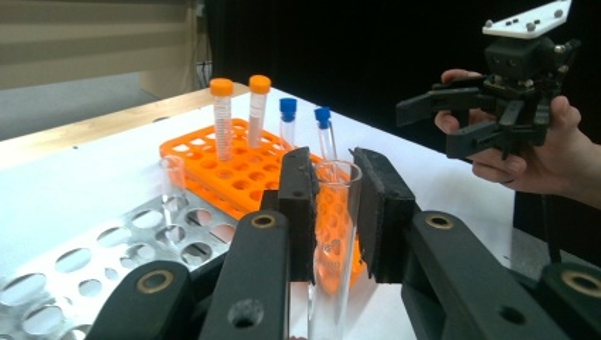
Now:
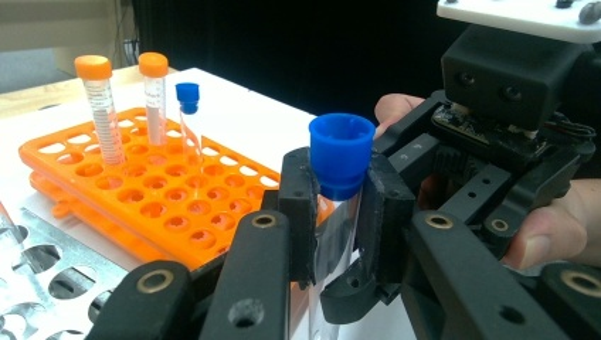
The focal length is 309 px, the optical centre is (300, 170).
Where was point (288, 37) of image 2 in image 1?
[347, 56]
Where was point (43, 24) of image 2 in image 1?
[136, 52]
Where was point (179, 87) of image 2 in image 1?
[282, 101]
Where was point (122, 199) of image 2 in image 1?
[235, 186]
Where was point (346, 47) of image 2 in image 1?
[404, 64]
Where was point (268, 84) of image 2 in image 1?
[326, 100]
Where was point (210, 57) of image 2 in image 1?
[273, 76]
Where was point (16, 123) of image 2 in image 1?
[143, 131]
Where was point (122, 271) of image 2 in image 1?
hidden
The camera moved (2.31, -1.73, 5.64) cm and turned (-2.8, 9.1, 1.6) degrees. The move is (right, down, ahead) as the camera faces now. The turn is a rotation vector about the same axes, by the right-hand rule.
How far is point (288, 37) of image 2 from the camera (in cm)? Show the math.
Match in image 1: (347, 56)
Lens distortion: small
With the camera's turn undone = (347, 56) rotated by (2.8, -9.1, -1.6) degrees = (295, 39)
Shift in x = 295 - 288 = 7 px, too small to triangulate
Estimated depth ~ 112.3 cm
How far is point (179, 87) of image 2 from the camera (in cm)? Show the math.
Match in image 1: (282, 101)
Lens distortion: small
With the camera's turn undone = (282, 101) rotated by (2.8, -9.1, -1.6) degrees = (229, 84)
Shift in x = 229 - 179 = 50 px
Pixels from centre = 229 - 300 = -71 px
Depth = (focal length * move right - pixels from centre * move ahead) / shift = (309 * 2.31 - (-71) * 5.64) / 50 = (713.79 - (-400.44)) / 50 = 1114.23 / 50 = 22.3 cm
